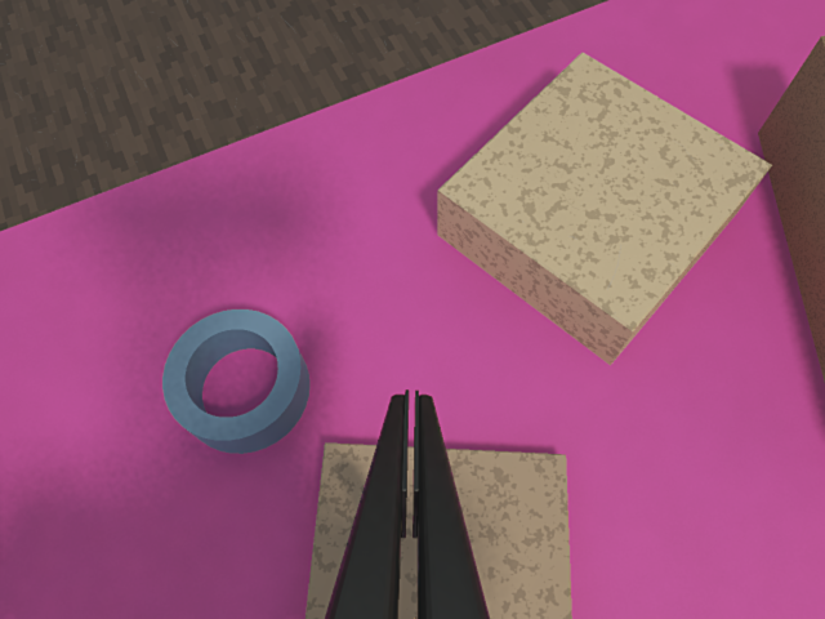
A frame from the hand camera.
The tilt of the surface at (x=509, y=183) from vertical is 90 deg.
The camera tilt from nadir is 25 deg.
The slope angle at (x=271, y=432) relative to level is 89 deg.
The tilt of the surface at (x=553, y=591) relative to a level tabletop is 0 deg.
